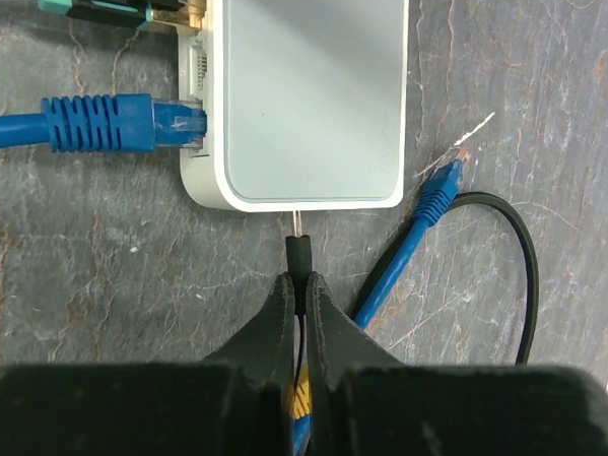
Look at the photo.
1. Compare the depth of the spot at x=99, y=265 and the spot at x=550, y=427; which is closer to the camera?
The spot at x=550, y=427
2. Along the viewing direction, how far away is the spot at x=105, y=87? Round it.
Approx. 0.12 meters
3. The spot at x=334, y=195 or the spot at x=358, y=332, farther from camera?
The spot at x=334, y=195
